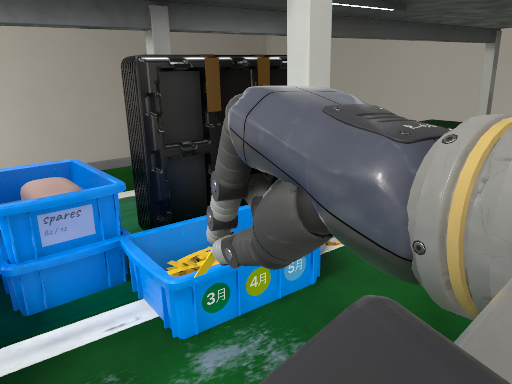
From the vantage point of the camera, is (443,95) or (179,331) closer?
(179,331)

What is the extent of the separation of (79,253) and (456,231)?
427mm

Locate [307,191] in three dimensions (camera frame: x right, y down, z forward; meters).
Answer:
(0.017, 0.000, 0.137)

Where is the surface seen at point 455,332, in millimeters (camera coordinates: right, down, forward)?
(194, 137, 396)

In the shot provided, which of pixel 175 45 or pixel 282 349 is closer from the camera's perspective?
pixel 282 349

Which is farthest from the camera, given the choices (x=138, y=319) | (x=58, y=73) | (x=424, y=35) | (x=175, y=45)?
(x=175, y=45)

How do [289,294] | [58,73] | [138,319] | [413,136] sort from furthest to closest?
[58,73]
[289,294]
[138,319]
[413,136]

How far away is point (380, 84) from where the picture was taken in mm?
4051

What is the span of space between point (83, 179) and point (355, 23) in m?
0.90

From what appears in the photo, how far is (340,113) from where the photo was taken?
145 mm

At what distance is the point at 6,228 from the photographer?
1.336ft

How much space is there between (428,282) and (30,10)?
2.605 ft

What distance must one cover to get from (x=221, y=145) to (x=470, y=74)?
12.261 feet

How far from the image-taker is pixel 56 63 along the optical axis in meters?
3.96

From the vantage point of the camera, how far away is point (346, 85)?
4398mm

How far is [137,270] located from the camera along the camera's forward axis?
0.45m

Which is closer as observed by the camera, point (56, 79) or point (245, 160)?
point (245, 160)

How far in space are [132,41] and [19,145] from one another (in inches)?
61.35

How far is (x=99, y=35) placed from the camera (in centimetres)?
412.8

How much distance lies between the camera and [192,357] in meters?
0.37

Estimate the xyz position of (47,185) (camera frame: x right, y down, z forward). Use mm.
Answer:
(-257, -8, 501)

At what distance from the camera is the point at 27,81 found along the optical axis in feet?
12.61

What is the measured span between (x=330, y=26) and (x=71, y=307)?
44.3cm
